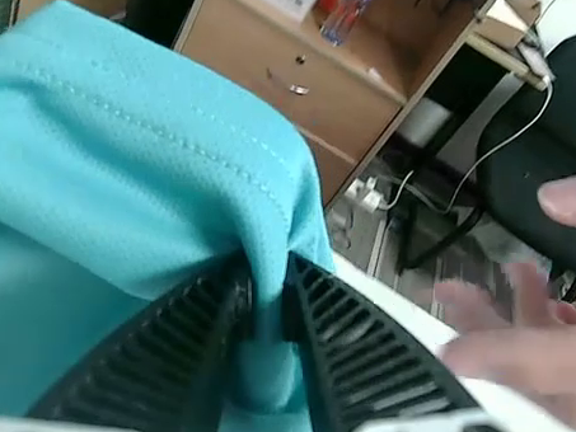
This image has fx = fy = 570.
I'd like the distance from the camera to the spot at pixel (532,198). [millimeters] Roughly 1636mm from the viewpoint.
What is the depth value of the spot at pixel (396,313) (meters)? It's roughly 0.594m from the lens.
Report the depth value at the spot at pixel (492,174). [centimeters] 160.6cm.
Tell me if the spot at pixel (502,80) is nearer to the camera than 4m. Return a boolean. True
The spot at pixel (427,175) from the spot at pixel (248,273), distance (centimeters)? My estimate is 208.7cm.
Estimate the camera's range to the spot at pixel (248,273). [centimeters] Looks like 13.1cm.
